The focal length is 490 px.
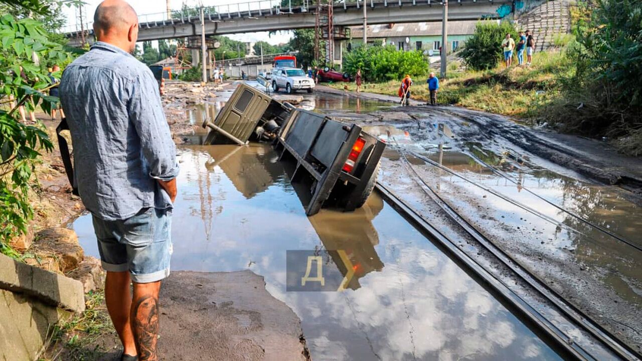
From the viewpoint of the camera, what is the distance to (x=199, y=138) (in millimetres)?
15414

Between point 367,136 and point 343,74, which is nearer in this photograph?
point 367,136

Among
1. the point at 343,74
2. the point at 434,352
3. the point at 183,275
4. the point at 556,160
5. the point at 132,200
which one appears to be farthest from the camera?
the point at 343,74

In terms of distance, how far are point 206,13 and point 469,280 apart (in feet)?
197

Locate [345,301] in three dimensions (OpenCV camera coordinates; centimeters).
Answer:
(24, 117, 472)

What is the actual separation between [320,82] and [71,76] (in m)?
47.2

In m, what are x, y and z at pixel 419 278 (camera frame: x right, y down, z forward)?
(1.04, 1.04, 5.19)

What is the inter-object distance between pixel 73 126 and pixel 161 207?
0.62m

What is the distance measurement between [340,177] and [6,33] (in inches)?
194

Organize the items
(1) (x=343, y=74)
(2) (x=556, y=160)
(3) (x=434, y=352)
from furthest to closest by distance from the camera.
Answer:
(1) (x=343, y=74) > (2) (x=556, y=160) > (3) (x=434, y=352)

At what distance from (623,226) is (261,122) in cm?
1015

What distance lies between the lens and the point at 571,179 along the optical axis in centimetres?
943

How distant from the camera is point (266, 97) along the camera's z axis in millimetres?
13453

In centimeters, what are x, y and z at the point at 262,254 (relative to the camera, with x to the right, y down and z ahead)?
(-71, 89, 588)

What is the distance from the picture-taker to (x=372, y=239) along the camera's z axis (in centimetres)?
645

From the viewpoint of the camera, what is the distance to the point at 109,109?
2.50 meters

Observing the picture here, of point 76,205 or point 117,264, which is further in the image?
point 76,205

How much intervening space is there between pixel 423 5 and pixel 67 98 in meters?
47.8

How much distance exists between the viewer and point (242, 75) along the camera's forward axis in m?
76.6

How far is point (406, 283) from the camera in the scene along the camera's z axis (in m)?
5.07

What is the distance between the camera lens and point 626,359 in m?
3.62

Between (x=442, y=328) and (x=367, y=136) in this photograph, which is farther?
(x=367, y=136)

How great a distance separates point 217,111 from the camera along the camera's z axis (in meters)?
24.8
